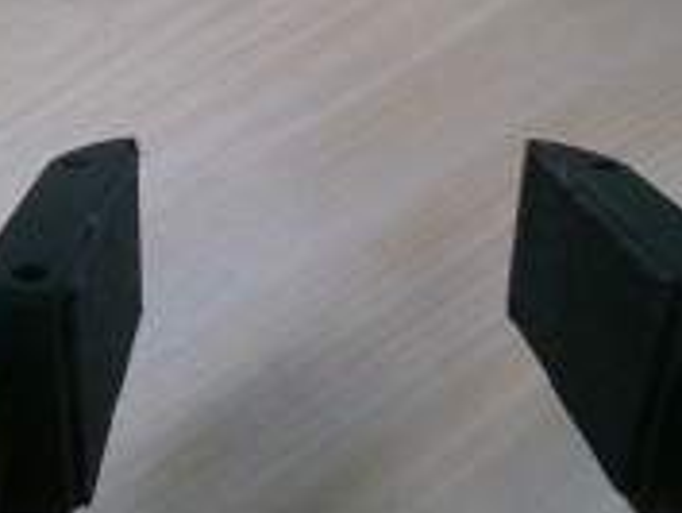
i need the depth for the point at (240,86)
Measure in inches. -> The point at (240,86) lies at roughly 6.2 in from the camera.
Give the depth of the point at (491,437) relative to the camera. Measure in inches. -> The camera sees the point at (491,437) at a depth of 5.2 in.
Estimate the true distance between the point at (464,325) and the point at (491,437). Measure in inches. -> A string stretched from the point at (464,325) to the point at (491,437) would measure 0.7 in.
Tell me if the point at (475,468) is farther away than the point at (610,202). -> yep
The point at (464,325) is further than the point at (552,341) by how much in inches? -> Relative to the point at (552,341), the point at (464,325) is further back by 1.6 in.
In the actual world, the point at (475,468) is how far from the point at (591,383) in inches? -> The straight-line distance between the point at (475,468) and the point at (591,383) is 1.7 in.
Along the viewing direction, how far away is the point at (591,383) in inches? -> Relative to the camera, the point at (591,383) sits at a depth of 3.5 in.
